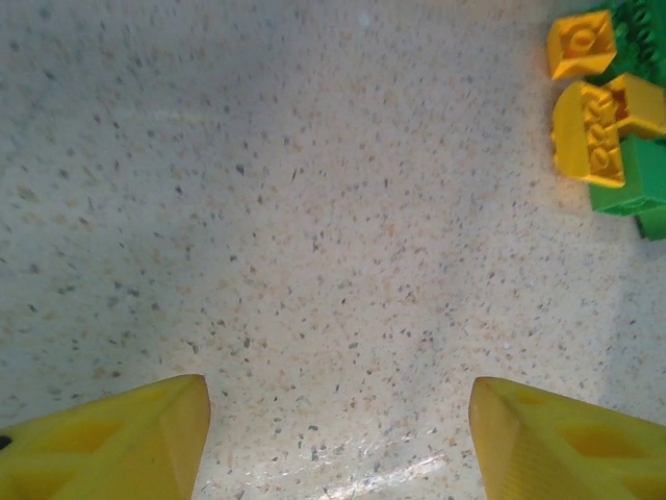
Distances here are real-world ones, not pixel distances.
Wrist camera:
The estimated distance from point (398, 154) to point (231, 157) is 3.4in.
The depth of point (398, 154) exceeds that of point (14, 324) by 3.0in.
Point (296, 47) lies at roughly 8.0in from the camera.
